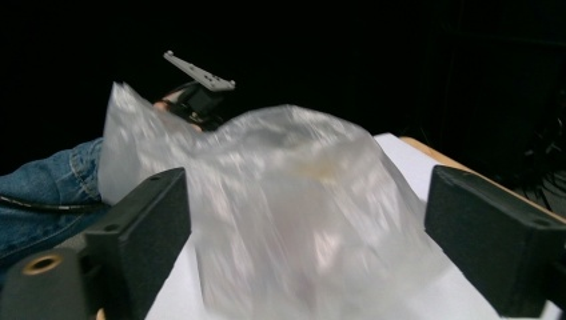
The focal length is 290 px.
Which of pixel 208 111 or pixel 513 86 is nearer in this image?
pixel 208 111

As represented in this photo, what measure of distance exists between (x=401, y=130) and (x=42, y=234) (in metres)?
1.529

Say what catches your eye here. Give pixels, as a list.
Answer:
- bag (294, 200)

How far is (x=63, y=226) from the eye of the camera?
0.343 m

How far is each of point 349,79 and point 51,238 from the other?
1209 mm

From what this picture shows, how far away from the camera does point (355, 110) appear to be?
4.553 ft

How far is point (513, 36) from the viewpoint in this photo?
1181 mm

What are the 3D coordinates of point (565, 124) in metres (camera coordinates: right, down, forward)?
(1.396, -0.178, 1.419)

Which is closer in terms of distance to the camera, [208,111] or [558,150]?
[208,111]

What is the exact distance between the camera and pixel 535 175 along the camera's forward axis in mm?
1413

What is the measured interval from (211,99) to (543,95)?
1.481m

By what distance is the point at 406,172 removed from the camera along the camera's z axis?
1.585 feet

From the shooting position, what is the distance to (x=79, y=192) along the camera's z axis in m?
0.343

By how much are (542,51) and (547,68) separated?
0.078m

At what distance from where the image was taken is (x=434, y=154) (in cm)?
55.2

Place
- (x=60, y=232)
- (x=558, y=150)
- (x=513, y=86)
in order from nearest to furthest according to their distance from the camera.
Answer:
1. (x=60, y=232)
2. (x=513, y=86)
3. (x=558, y=150)

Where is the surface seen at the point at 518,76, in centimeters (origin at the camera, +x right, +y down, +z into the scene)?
(101.1, -36.0, 122.6)

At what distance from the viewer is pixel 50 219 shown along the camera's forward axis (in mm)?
336
